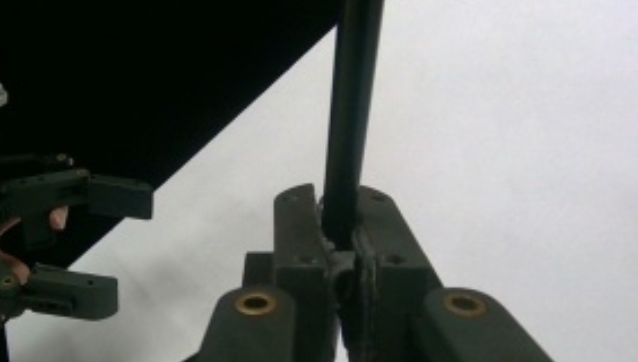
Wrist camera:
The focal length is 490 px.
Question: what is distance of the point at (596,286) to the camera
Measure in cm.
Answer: 20 centimetres.

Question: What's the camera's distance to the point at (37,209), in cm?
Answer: 28 centimetres.

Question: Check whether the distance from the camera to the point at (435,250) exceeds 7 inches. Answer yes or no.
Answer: Yes.

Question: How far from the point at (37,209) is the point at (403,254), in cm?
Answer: 27 centimetres.

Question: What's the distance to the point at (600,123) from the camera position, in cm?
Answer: 26 centimetres.

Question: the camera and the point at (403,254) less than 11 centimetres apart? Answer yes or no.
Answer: Yes.

